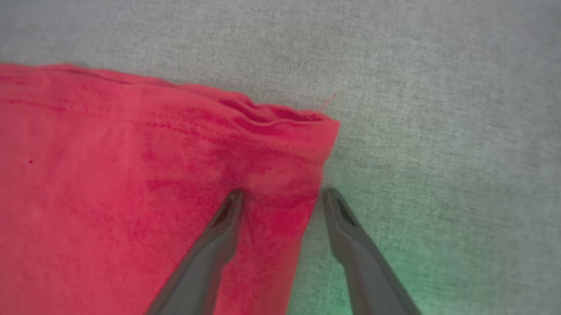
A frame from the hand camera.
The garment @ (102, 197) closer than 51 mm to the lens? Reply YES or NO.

NO

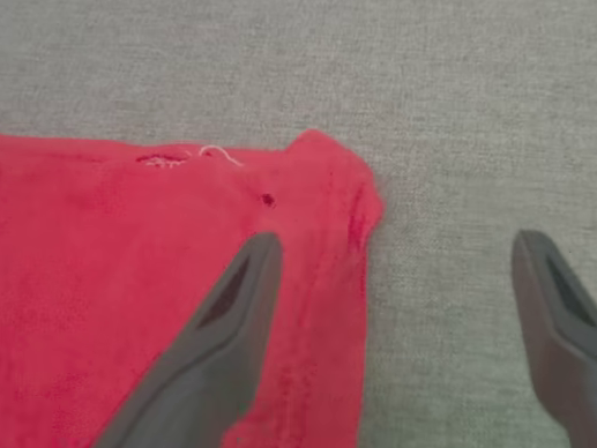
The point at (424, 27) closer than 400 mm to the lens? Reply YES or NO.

YES

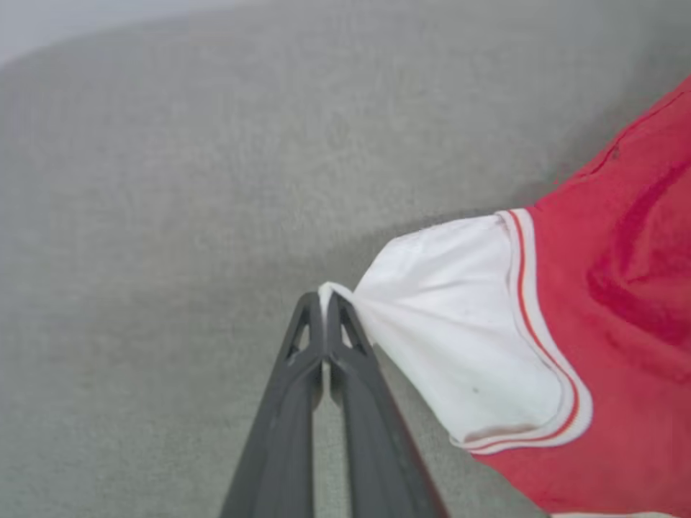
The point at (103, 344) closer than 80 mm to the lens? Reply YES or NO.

NO

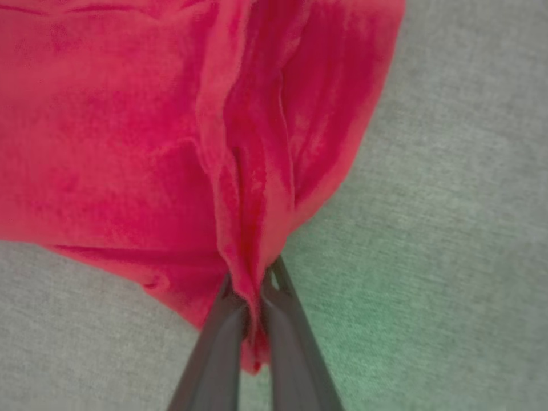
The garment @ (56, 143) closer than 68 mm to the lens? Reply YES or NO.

NO

